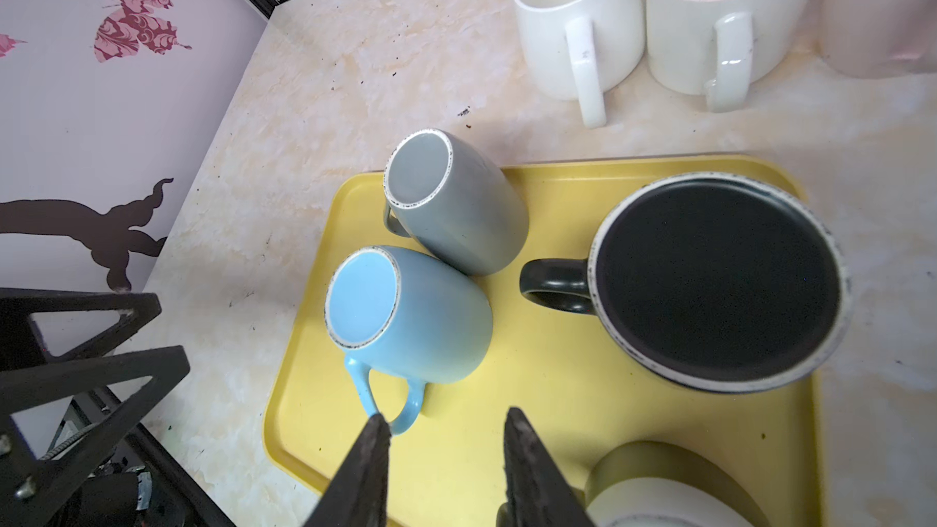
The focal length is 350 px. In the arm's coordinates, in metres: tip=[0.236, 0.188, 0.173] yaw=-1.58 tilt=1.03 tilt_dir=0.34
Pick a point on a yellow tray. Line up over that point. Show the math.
Yellow tray: pixel (593, 402)
Spot straight below the gripper: (569, 429)
Offset right in the picture: about 0.017 m
Offset up in the picture: about 0.015 m
Picture right, in the arm's axes = (cos(yaw), sin(yaw)) = (cos(-1.58), sin(-1.58)) = (-0.009, -1.000)
Picture up, in the arm's axes = (-sin(yaw), cos(yaw)) = (1.000, -0.009)
Move = offset right * picture right + offset up * picture up = 0.017 * (-0.009, -1.000) + 0.015 * (1.000, -0.009) = (0.015, -0.017) m
Goal = tip + move = (0.236, 0.188) + (0.015, -0.017) = (0.251, 0.171) m
Length of the move = sqrt(0.015^2 + (-0.017)^2) = 0.023 m
Lined up to begin with (within 0.02 m)? 0.023 >= 0.02, so no
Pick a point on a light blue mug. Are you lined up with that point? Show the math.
Light blue mug: pixel (408, 314)
Spot straight below the gripper: (569, 429)
Offset right in the picture: about -0.060 m
Offset up in the picture: about 0.052 m
Picture right, in the arm's axes = (cos(yaw), sin(yaw)) = (cos(-1.58), sin(-1.58)) = (-0.009, -1.000)
Picture up, in the arm's axes = (-sin(yaw), cos(yaw)) = (1.000, -0.009)
Move = offset right * picture right + offset up * picture up = -0.060 * (-0.009, -1.000) + 0.052 * (1.000, -0.009) = (0.053, 0.060) m
Goal = tip + move = (0.236, 0.188) + (0.053, 0.060) = (0.289, 0.248) m
Length of the move = sqrt(0.053^2 + 0.060^2) = 0.080 m
Lined up (within 0.02 m)? 0.080 >= 0.02, so no
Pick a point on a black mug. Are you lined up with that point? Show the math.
Black mug: pixel (710, 279)
Spot straight below the gripper: (569, 429)
Offset right in the picture: about 0.079 m
Offset up in the picture: about 0.049 m
Picture right, in the arm's axes = (cos(yaw), sin(yaw)) = (cos(-1.58), sin(-1.58)) = (-0.009, -1.000)
Picture up, in the arm's axes = (-sin(yaw), cos(yaw)) = (1.000, -0.009)
Move = offset right * picture right + offset up * picture up = 0.079 * (-0.009, -1.000) + 0.049 * (1.000, -0.009) = (0.048, -0.079) m
Goal = tip + move = (0.236, 0.188) + (0.048, -0.079) = (0.284, 0.109) m
Length of the move = sqrt(0.048^2 + (-0.079)^2) = 0.092 m
Lined up (within 0.02 m)? 0.092 >= 0.02, so no
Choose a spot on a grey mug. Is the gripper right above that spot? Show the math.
Grey mug: pixel (455, 206)
Spot straight below the gripper: (569, 429)
Offset right in the picture: about -0.031 m
Offset up in the picture: about 0.111 m
Picture right, in the arm's axes = (cos(yaw), sin(yaw)) = (cos(-1.58), sin(-1.58)) = (-0.009, -1.000)
Picture up, in the arm's axes = (-sin(yaw), cos(yaw)) = (1.000, -0.009)
Move = offset right * picture right + offset up * picture up = -0.031 * (-0.009, -1.000) + 0.111 * (1.000, -0.009) = (0.111, 0.030) m
Goal = tip + move = (0.236, 0.188) + (0.111, 0.030) = (0.347, 0.218) m
Length of the move = sqrt(0.111^2 + 0.030^2) = 0.115 m
Lined up (within 0.02 m)? 0.115 >= 0.02, so no
